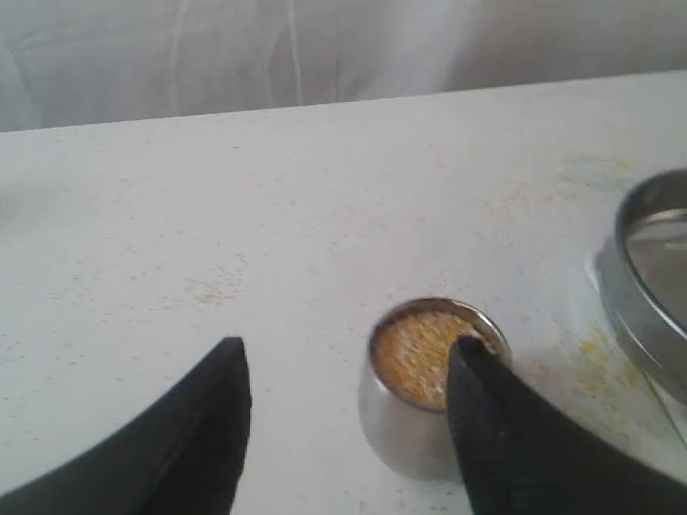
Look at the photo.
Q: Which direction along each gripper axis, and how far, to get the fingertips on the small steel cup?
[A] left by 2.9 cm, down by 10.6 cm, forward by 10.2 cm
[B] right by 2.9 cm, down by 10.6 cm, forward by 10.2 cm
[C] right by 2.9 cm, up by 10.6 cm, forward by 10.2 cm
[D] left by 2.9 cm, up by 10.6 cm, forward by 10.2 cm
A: B
